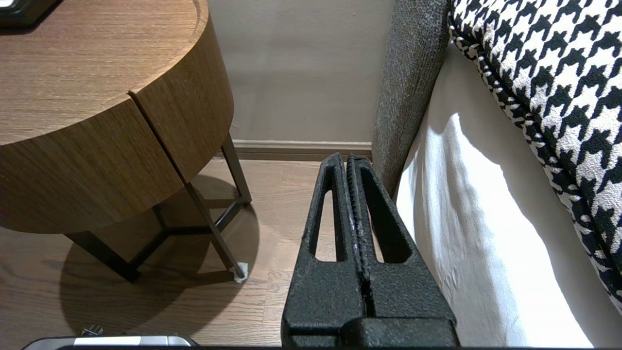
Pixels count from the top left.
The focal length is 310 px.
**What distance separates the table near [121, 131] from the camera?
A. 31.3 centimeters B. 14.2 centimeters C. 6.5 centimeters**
A

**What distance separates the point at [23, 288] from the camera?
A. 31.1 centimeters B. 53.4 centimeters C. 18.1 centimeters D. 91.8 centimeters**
D

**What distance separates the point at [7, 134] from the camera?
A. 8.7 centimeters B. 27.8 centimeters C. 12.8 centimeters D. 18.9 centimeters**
B

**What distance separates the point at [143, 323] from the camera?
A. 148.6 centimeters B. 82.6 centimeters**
B

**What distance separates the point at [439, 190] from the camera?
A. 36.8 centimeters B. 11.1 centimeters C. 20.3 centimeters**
A

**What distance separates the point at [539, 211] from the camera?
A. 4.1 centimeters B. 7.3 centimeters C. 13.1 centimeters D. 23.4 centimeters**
D

